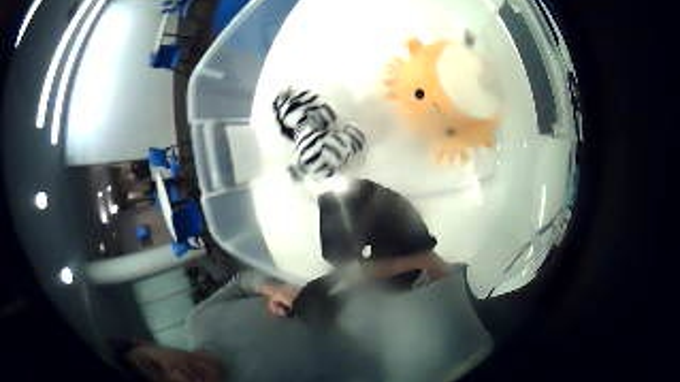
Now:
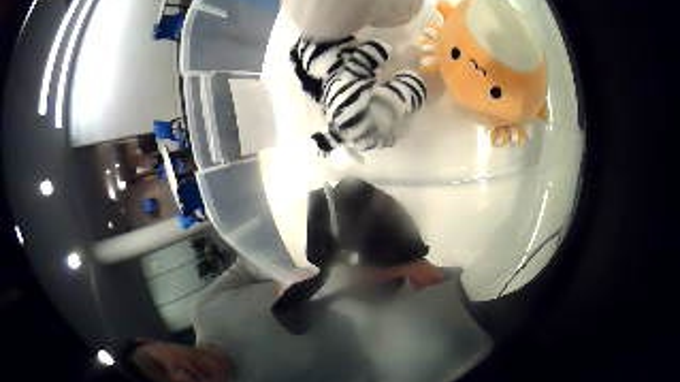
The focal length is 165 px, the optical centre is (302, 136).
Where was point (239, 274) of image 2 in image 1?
[235, 294]
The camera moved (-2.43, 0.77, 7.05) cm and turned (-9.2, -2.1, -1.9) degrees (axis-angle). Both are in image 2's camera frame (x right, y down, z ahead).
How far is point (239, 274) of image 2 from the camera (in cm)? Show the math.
Same point in image 1: (235, 294)
Lens distortion: too large to triangulate
Estimated depth ≈ 47.5 cm
